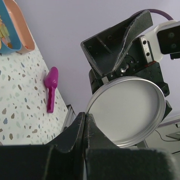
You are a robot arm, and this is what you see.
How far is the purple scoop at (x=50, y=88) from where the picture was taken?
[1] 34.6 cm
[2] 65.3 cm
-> [2]
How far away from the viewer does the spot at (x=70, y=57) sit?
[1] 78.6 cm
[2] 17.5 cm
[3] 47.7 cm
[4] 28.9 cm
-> [1]
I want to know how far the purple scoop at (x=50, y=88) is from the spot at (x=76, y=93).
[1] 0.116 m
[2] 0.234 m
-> [2]
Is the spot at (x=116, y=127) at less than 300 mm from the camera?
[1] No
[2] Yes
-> [2]
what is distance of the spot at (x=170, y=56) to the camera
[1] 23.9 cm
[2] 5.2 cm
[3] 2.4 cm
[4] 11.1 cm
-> [1]
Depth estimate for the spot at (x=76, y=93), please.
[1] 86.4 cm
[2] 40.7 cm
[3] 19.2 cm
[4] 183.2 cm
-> [1]
